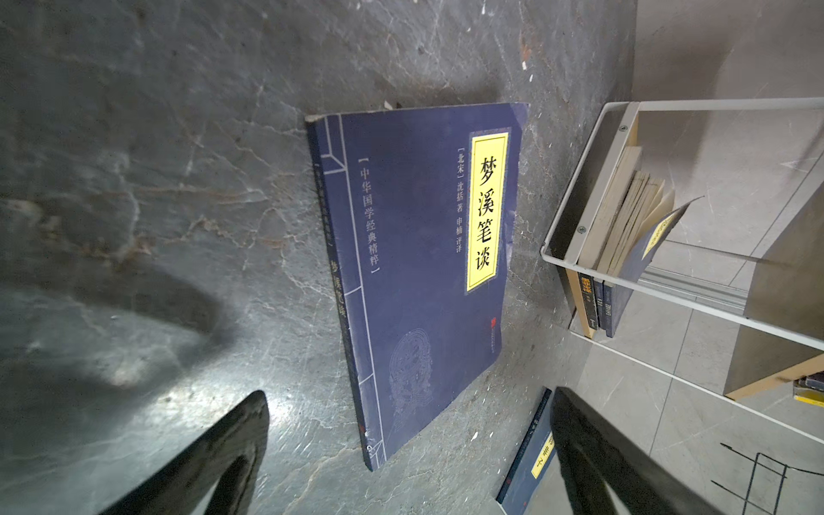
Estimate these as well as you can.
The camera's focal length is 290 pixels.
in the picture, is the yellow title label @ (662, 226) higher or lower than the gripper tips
higher
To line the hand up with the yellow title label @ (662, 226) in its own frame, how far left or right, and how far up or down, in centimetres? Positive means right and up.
28.4, -4.0
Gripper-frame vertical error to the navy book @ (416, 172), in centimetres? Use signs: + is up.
5.5
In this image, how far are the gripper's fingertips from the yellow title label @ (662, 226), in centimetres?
36.9
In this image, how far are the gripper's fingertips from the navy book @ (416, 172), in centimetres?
9.3
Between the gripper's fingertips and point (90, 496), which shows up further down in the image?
point (90, 496)
